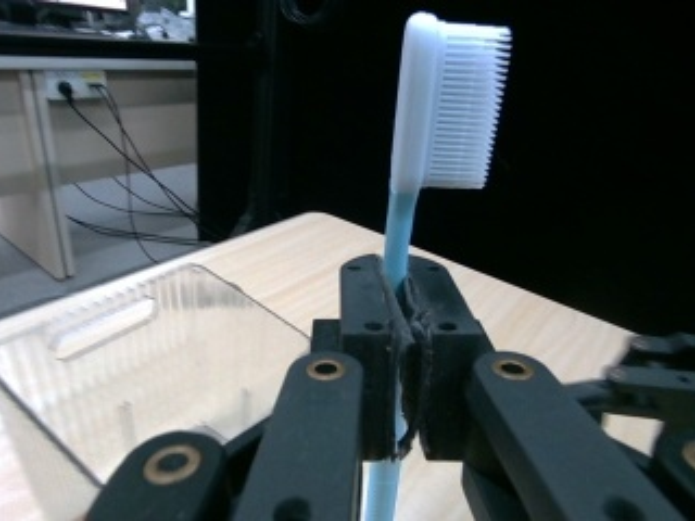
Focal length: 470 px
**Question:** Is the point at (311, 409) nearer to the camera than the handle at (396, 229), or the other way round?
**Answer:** point at (311, 409)

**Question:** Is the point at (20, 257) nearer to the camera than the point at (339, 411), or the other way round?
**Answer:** point at (339, 411)

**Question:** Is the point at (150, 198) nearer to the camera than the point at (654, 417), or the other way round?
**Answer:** point at (654, 417)

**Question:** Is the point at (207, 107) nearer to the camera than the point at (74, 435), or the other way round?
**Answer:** point at (74, 435)

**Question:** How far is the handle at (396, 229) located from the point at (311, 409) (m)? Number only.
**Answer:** 0.042

